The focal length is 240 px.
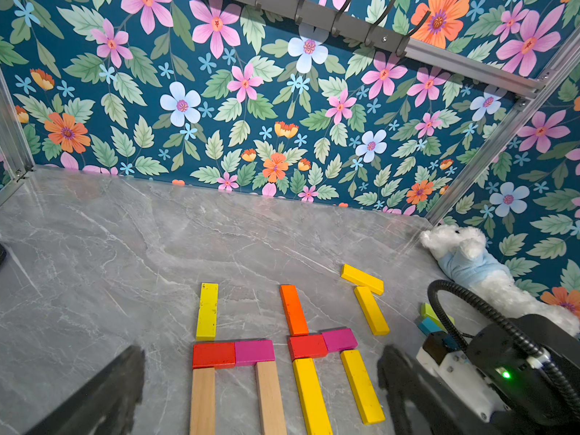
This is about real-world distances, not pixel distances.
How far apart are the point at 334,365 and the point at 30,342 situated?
433 millimetres

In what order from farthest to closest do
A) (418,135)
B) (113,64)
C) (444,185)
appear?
(444,185), (418,135), (113,64)

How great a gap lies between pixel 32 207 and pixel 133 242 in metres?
0.207

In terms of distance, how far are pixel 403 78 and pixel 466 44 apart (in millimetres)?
130

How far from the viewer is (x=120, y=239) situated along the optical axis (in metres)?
0.437

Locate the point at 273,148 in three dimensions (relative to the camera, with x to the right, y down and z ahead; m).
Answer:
(-0.045, -0.167, 0.627)

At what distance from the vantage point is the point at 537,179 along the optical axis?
648mm

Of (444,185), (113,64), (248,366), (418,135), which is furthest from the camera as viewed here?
(444,185)

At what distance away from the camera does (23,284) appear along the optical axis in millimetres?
329

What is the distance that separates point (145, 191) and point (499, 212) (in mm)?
930

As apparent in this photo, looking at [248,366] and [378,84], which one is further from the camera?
[378,84]

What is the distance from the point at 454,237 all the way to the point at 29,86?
987 millimetres

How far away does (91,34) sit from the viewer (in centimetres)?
41.5

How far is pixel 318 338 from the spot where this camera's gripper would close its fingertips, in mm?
351

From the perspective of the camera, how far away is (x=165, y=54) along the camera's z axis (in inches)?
18.01

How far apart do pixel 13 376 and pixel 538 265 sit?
40.18 inches

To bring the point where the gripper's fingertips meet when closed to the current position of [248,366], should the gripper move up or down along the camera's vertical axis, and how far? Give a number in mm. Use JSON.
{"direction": "down", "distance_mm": 158}

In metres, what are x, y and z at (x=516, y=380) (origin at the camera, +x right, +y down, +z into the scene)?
(0.196, 0.133, 0.231)

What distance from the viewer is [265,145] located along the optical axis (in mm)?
617

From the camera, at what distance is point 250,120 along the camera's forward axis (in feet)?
1.872

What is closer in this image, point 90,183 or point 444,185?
point 90,183

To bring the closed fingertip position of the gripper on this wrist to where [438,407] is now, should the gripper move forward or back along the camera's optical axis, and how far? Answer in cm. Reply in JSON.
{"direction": "back", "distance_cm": 2.4}

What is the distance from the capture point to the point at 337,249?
616mm

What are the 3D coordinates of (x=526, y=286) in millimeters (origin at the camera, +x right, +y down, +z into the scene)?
(600, 166, 682)

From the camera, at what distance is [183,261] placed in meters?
0.448

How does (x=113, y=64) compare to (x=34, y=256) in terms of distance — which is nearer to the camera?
(x=34, y=256)

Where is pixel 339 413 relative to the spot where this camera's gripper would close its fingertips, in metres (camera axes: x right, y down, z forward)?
(0.079, 0.213, 0.262)
